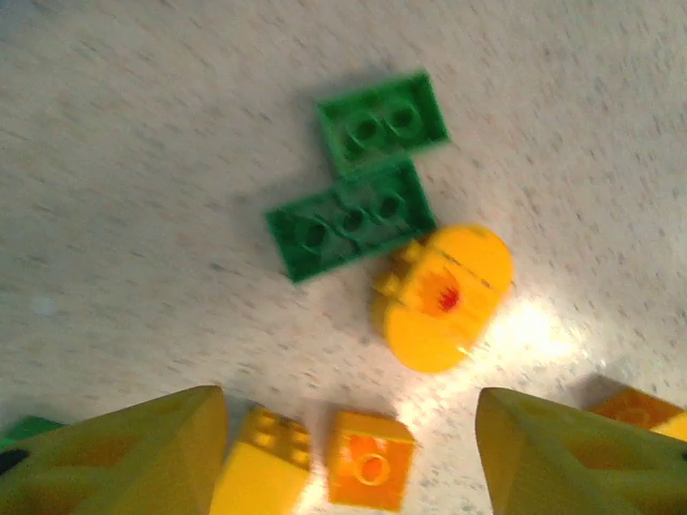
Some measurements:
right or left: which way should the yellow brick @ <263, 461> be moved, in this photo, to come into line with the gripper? right
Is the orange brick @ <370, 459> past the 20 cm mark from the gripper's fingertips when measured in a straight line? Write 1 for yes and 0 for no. 0
